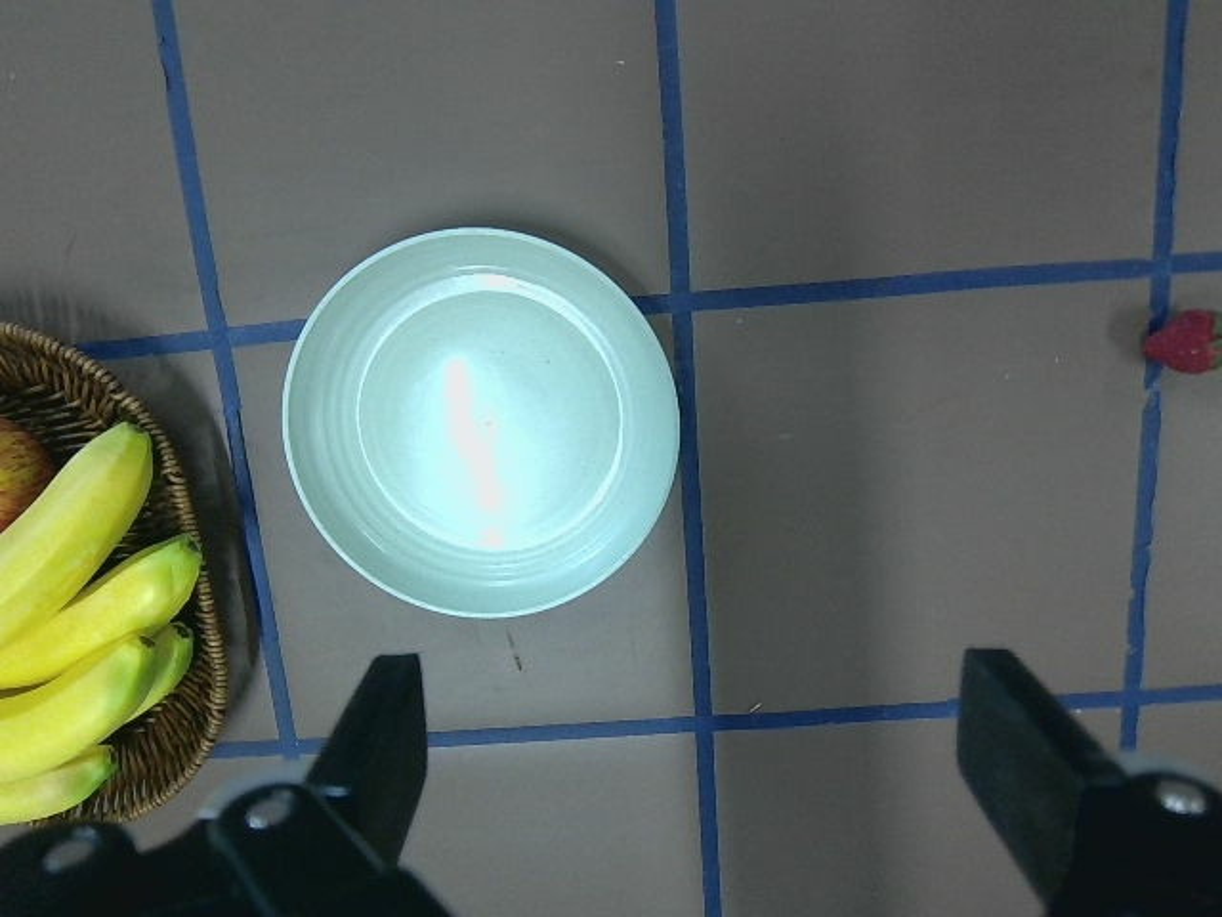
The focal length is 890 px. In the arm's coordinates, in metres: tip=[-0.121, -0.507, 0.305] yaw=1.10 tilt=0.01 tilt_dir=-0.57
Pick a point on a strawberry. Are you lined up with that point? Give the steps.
Strawberry: at (1186, 344)
Spot straight below the gripper: (663, 407)
Error right in the image ≈ 0.252 m
Error up in the image ≈ 0.027 m
Image right, in the arm's axes = (cos(yaw), sin(yaw)) = (cos(1.10), sin(1.10)) = (0.454, 0.891)
Image up, in the arm's axes = (-sin(yaw), cos(yaw)) = (-0.891, 0.454)
Move = error right * image right + error up * image up = 0.252 * (0.454, 0.891) + 0.027 * (-0.891, 0.454) = (0.090, 0.237) m
New position = tip + move = (-0.121, -0.507) + (0.090, 0.237) = (-0.031, -0.270) m
Distance to move = sqrt(0.090^2 + 0.237^2) = 0.254 m
Lined up (within 0.02 m)? 0.254 >= 0.02, so no
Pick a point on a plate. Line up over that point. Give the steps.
Plate: at (482, 411)
Spot straight below the gripper: (663, 407)
Error right in the image ≈ -0.093 m
Error up in the image ≈ -0.003 m
Image right, in the arm's axes = (cos(yaw), sin(yaw)) = (cos(1.10), sin(1.10)) = (0.454, 0.891)
Image up, in the arm's axes = (-sin(yaw), cos(yaw)) = (-0.891, 0.454)
Move = error right * image right + error up * image up = -0.093 * (0.454, 0.891) + (-0.003) * (-0.891, 0.454) = (-0.040, -0.084) m
New position = tip + move = (-0.121, -0.507) + (-0.040, -0.084) = (-0.161, -0.591) m
Distance to move = sqrt((-0.040)^2 + (-0.084)^2) = 0.093 m
Lined up to begin with (within 0.02 m)? 0.093 >= 0.02, so no
